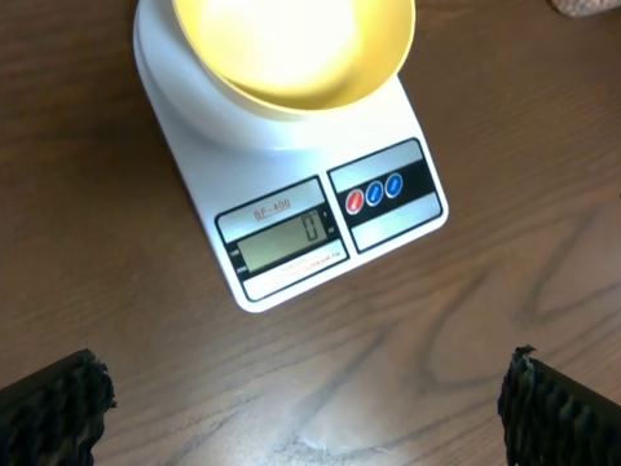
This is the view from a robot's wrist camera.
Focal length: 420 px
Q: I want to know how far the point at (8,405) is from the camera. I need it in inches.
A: 2.7 inches
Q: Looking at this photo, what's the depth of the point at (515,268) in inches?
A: 12.1 inches
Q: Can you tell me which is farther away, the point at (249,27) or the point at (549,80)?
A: the point at (549,80)
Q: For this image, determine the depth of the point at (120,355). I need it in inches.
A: 9.4 inches
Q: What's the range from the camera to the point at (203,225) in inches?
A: 9.9 inches
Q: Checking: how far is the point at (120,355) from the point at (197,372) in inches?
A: 1.7 inches
